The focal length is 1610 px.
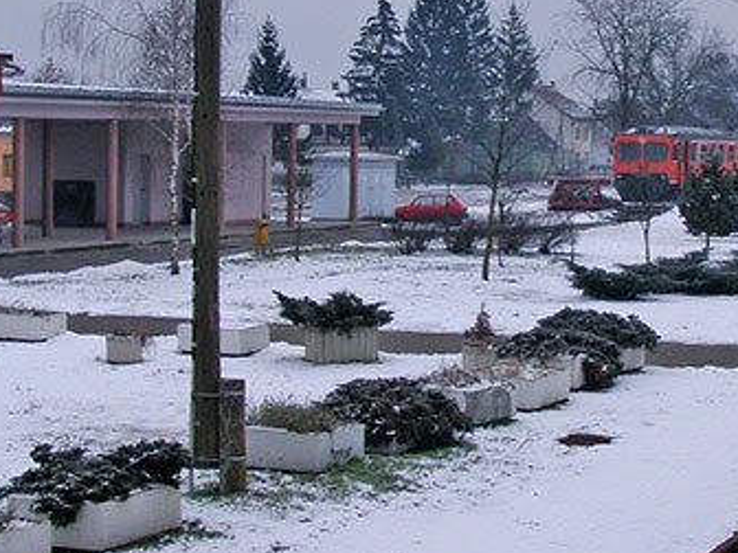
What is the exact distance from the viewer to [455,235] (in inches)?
1548

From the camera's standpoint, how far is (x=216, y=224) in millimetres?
13548

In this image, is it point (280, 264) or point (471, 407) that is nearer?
point (471, 407)

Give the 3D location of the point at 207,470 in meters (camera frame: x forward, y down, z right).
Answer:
(13.35, 1.56, -1.29)

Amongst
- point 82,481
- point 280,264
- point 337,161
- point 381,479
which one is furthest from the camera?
point 337,161

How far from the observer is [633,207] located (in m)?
61.2

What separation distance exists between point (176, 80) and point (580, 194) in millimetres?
28622

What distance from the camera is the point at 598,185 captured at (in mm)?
63653

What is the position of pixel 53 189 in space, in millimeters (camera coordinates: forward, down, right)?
(47478, -2521, -8976)

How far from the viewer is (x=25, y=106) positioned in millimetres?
39653

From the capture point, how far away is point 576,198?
61.7 metres

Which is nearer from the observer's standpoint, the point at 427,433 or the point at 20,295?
the point at 427,433

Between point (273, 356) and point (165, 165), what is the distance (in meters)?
28.7

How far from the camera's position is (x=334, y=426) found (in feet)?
45.6

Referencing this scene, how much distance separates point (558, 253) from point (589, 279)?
1054 centimetres

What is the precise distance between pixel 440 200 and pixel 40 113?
16401mm

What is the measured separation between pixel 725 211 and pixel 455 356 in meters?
19.2

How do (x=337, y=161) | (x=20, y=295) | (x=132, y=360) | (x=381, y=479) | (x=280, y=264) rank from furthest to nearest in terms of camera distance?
(x=337, y=161) → (x=280, y=264) → (x=20, y=295) → (x=132, y=360) → (x=381, y=479)

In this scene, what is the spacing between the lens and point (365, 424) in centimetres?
1457

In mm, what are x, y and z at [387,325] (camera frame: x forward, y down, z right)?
(25120, 760, 300)

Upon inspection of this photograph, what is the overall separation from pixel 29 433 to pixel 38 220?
35119 millimetres

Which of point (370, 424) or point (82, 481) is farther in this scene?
point (370, 424)

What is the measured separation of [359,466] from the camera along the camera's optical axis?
13.8 metres
